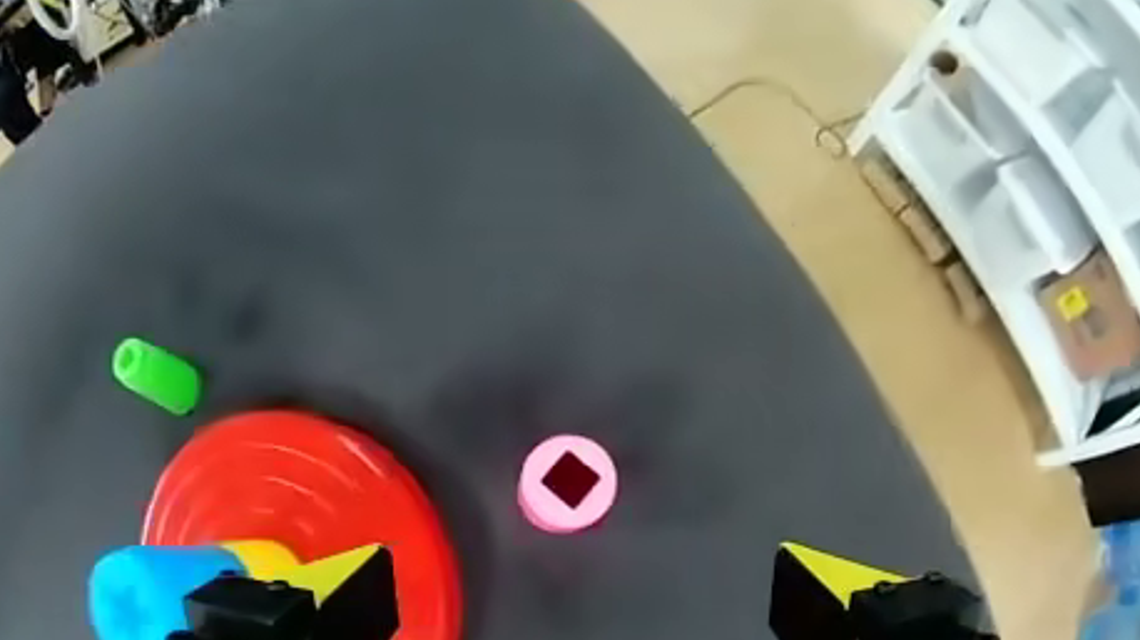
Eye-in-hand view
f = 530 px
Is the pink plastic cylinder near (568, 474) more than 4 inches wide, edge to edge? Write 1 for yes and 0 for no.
0
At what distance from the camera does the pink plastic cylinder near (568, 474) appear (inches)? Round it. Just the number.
8
